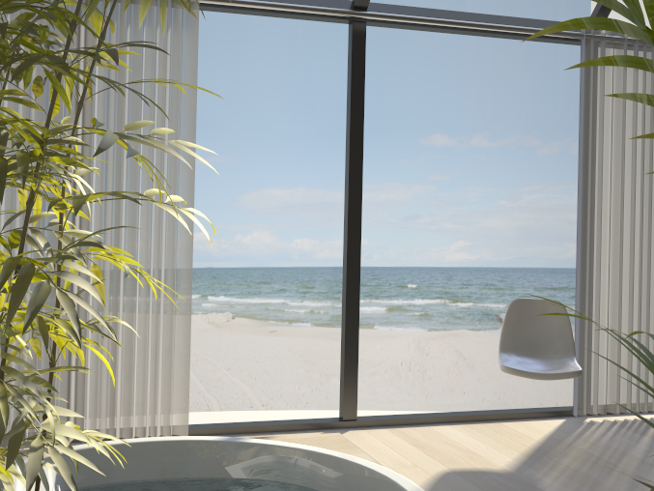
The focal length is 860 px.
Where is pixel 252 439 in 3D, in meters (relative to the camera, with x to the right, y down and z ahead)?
(-0.30, 0.78, 3.48)

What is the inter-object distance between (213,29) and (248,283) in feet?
14.3

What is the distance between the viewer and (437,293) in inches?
593

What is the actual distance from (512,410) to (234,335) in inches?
404

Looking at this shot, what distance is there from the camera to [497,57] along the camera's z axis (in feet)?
48.9

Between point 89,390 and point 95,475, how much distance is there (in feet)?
2.14

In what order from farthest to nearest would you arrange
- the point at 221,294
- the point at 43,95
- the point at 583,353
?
the point at 221,294
the point at 583,353
the point at 43,95

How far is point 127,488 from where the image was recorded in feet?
10.7

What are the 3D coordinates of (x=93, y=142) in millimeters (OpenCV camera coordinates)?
(-1043, -459, 3763)

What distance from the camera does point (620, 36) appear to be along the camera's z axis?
4663 mm

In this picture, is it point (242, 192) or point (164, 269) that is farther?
point (242, 192)

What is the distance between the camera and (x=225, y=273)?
14.5 m

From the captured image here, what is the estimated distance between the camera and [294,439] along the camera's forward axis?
363cm

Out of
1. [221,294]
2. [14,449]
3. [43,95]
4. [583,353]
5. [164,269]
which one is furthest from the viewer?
[221,294]

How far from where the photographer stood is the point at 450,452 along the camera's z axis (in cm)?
397

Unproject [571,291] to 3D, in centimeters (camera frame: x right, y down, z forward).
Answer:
(423, 79, 1505)

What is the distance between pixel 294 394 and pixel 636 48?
36.3 feet

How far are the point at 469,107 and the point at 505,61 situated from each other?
1025 millimetres

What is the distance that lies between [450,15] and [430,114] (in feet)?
34.8

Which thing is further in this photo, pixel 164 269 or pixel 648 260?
pixel 648 260

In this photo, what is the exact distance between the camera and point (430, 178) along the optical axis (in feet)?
49.1

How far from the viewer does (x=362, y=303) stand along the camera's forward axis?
15.0m

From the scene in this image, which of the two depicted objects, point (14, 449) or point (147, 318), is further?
point (147, 318)
